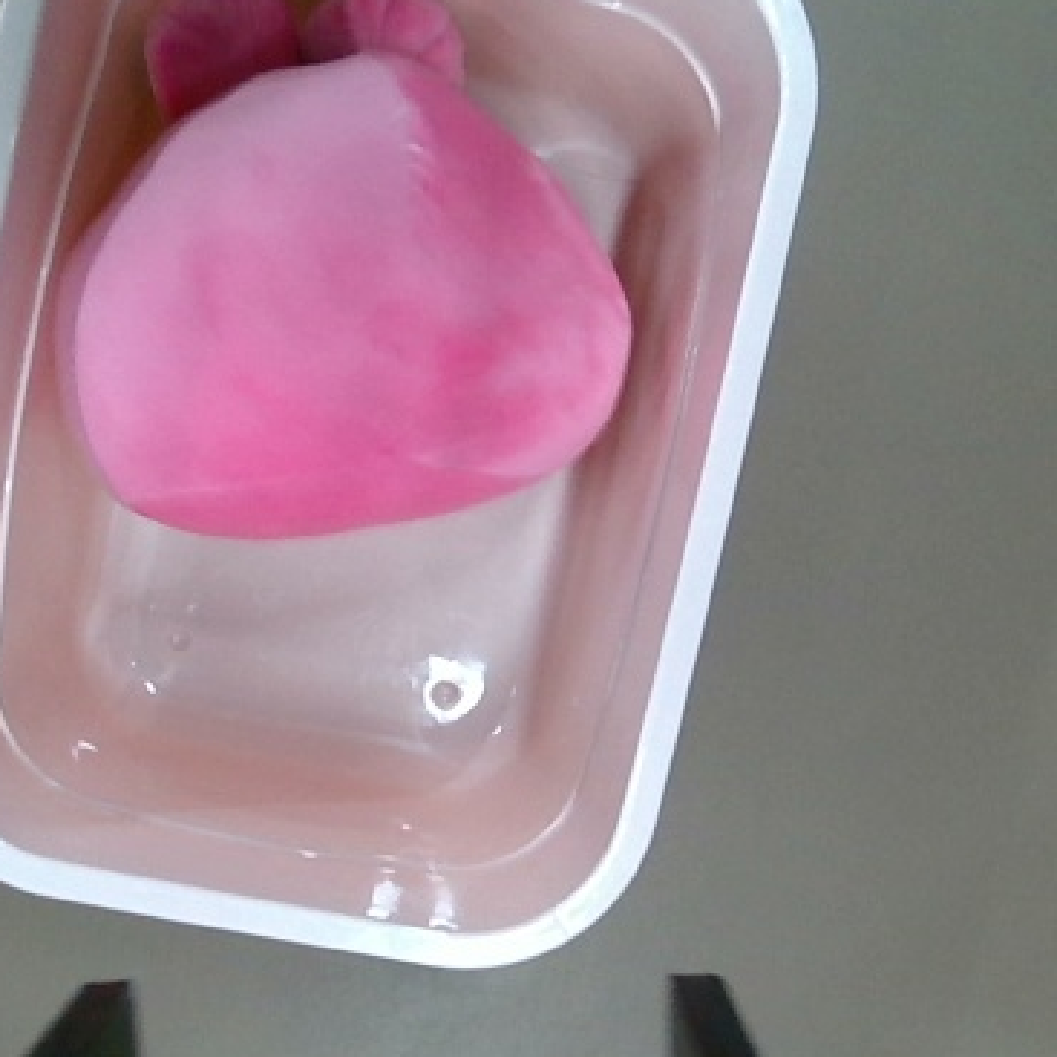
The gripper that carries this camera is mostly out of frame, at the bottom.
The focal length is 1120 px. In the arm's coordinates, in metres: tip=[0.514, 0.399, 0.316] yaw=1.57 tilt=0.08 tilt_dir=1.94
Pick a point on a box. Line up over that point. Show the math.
Box: pixel (384, 741)
Going straight down, the gripper lands at: (391, 690)
Error right in the image: about -0.003 m
Error up in the image: about -0.022 m
Image right, in the arm's axes = (cos(yaw), sin(yaw)) = (cos(1.57), sin(1.57)) = (0.001, 1.000)
Image up, in the arm's axes = (-sin(yaw), cos(yaw)) = (-1.000, 0.001)
Move = error right * image right + error up * image up = -0.003 * (0.001, 1.000) + (-0.022) * (-1.000, 0.001) = (0.022, -0.003) m
Target = tip + move = (0.514, 0.399) + (0.022, -0.003) = (0.536, 0.396) m
Distance to move = sqrt(0.022^2 + (-0.003)^2) = 0.022 m
Lined up before the move (within 0.02 m)? 0.022 >= 0.02, so no
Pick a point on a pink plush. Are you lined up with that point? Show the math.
Pink plush: pixel (344, 315)
Going straight down, the gripper lands at: (391, 690)
Error right in the image: about -0.012 m
Error up in the image: about 0.134 m
Image right, in the arm's axes = (cos(yaw), sin(yaw)) = (cos(1.57), sin(1.57)) = (0.001, 1.000)
Image up, in the arm's axes = (-sin(yaw), cos(yaw)) = (-1.000, 0.001)
Move = error right * image right + error up * image up = -0.012 * (0.001, 1.000) + 0.134 * (-1.000, 0.001) = (-0.134, -0.012) m
Target = tip + move = (0.514, 0.399) + (-0.134, -0.012) = (0.380, 0.387) m
Distance to move = sqrt((-0.134)^2 + (-0.012)^2) = 0.135 m
Lined up (within 0.02 m)? 0.135 >= 0.02, so no
